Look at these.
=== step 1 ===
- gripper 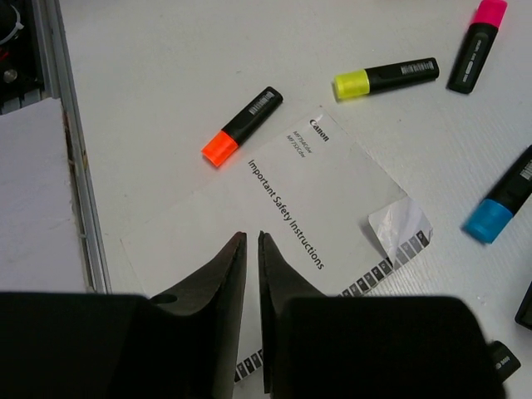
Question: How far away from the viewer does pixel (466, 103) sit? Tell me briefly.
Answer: Pixel (466, 103) sits about 0.329 meters away.

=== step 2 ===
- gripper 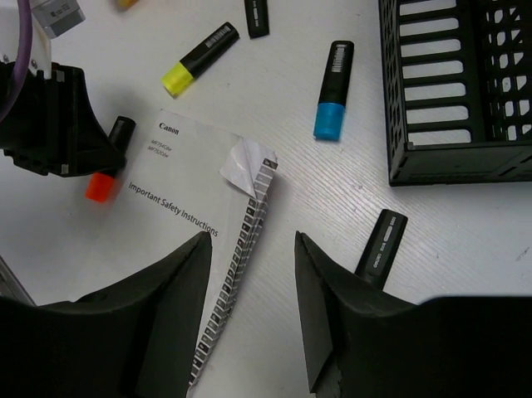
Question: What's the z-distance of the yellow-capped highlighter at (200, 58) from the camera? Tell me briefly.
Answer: I'd estimate 0.370 meters.

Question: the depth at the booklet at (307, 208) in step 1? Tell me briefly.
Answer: Roughly 0.314 meters from the viewpoint.

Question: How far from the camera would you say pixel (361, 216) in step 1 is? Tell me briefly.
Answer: Roughly 0.286 meters.

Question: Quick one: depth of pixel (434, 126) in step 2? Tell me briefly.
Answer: Estimated at 0.303 meters.

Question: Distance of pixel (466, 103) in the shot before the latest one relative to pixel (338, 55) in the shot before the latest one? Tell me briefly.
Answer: I get 0.144 meters.

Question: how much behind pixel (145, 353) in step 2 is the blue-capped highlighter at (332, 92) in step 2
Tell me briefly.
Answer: Close to 0.253 meters.

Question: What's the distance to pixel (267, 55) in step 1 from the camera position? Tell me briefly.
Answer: Maybe 0.380 meters.

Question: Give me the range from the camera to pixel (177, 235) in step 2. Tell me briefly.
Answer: That's 0.340 meters.

